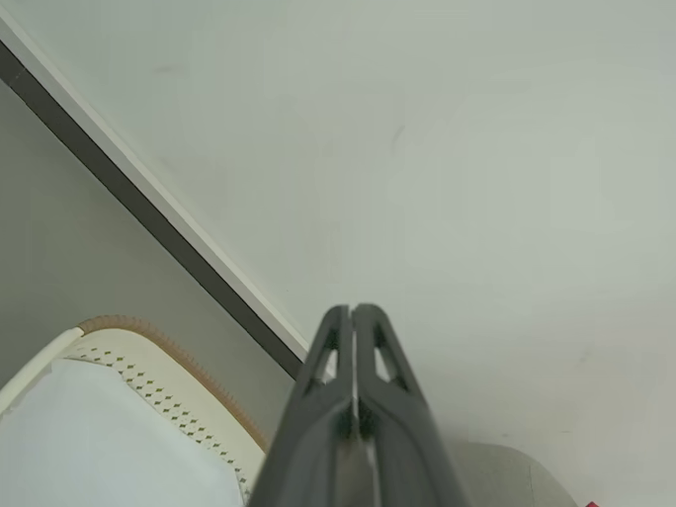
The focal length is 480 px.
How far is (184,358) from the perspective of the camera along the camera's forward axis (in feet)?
1.523

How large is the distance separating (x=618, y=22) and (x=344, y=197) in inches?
13.62

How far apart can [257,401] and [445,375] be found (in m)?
0.305

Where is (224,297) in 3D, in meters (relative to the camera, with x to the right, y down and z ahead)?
(-0.176, 0.070, 0.753)

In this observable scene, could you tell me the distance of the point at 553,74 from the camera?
1.678 feet

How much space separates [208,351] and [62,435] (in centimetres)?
29.8

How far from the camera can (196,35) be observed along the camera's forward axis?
0.552 metres

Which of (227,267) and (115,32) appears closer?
(115,32)

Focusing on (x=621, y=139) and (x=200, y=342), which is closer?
(x=621, y=139)

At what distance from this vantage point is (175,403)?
494 millimetres

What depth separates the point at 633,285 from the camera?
62.9 centimetres

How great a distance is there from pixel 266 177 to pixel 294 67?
5.64 inches

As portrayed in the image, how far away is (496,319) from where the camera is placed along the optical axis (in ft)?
2.287

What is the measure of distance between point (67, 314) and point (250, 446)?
0.851 ft

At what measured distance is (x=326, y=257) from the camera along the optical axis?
2.250 feet

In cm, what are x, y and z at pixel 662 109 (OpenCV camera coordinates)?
(34.6, -15.4, 51.0)

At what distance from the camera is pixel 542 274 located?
0.644m

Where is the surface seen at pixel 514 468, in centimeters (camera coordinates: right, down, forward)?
(24.5, 29.9, 64.6)

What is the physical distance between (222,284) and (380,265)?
245 mm

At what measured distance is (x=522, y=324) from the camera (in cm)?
69.4

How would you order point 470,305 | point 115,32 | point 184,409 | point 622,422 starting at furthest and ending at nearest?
point 622,422 > point 470,305 > point 115,32 > point 184,409

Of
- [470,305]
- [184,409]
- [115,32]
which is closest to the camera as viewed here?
[184,409]

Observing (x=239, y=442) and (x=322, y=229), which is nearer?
(x=239, y=442)
